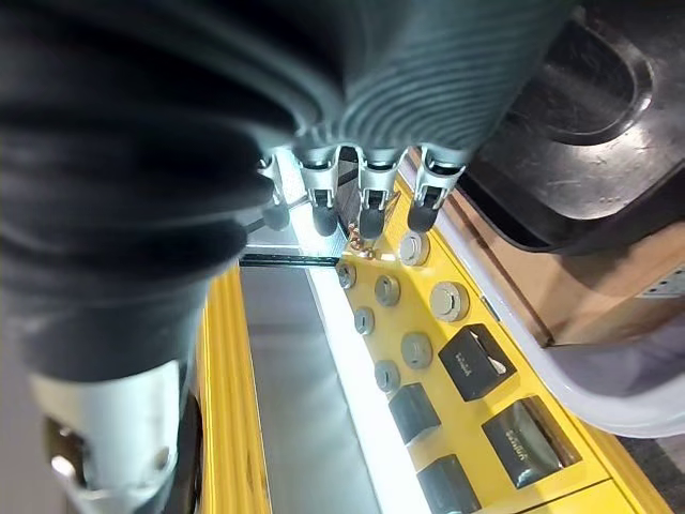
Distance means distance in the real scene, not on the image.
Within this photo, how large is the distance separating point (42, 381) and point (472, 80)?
0.113 metres

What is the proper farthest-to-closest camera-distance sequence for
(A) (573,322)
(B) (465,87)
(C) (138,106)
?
(A) (573,322), (B) (465,87), (C) (138,106)

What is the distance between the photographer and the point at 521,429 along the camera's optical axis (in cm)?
54.8

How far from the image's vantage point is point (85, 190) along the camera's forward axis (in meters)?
0.054

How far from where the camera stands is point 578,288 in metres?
0.187

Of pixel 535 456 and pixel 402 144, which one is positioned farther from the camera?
pixel 535 456

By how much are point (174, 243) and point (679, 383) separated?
25.5cm

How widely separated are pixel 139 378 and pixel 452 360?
678 mm

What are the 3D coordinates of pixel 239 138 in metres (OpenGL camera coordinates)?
(-0.017, 0.025, -0.064)

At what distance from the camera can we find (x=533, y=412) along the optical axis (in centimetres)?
54.4

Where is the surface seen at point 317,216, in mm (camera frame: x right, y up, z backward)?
(-5, 31, -188)

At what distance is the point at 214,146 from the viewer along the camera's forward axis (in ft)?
0.201

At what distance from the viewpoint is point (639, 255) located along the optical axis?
0.532 feet

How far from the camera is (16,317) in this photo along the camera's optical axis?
0.064 m

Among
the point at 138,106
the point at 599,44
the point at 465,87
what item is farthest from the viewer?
the point at 599,44

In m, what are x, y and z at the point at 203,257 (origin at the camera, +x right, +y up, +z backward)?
(-0.026, 0.003, -0.072)

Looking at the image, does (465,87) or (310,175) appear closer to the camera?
(465,87)

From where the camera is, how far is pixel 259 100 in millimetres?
61

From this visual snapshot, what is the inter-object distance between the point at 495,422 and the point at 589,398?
43.8cm

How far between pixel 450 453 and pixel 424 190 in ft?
2.414

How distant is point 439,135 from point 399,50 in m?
0.030

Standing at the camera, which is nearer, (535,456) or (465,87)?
(465,87)

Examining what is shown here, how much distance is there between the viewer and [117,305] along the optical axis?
0.067 metres
